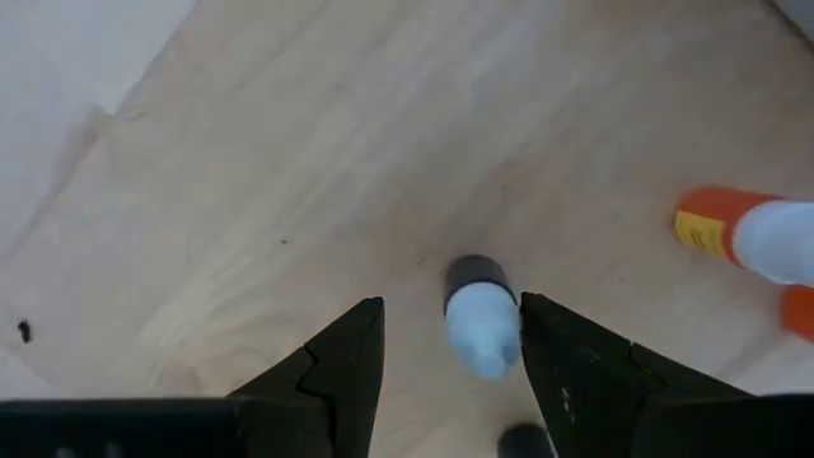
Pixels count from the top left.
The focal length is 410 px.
To get the orange bottle at (745, 235) more centred, should the arm rotate the camera a bit left?
a) no
b) yes
a

Looking through the wrist camera, on which side of the gripper would you not find the orange bottle at (745, 235): right or left?
a) left
b) right
a

